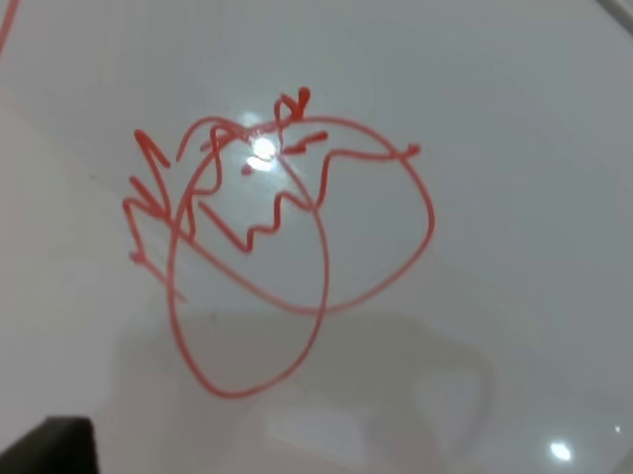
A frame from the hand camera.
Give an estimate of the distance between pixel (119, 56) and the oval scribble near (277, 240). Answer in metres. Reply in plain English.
It comes to 0.084 meters.
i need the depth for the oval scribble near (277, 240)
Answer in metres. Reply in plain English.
The camera is 0.301 meters from the oval scribble near (277, 240).
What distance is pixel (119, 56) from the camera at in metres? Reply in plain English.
I'd estimate 0.292 meters.
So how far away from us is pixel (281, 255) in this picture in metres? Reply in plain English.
I'd say 0.302 meters.
